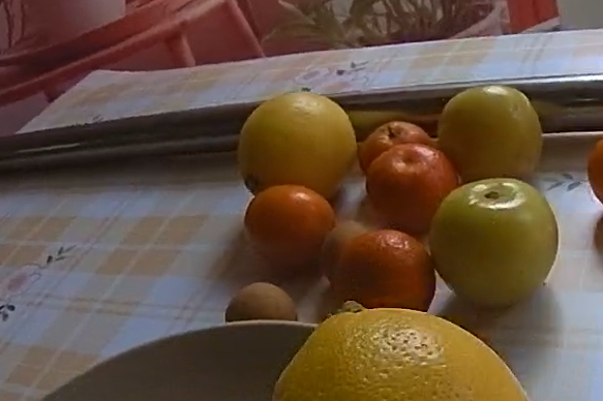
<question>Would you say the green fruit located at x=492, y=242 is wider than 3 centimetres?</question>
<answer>yes</answer>
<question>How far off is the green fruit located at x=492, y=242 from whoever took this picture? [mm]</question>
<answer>approx. 265 millimetres</answer>
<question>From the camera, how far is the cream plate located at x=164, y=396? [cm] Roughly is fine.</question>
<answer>approx. 27 centimetres</answer>
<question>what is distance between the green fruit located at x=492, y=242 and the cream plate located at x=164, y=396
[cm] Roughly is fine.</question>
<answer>approx. 13 centimetres</answer>
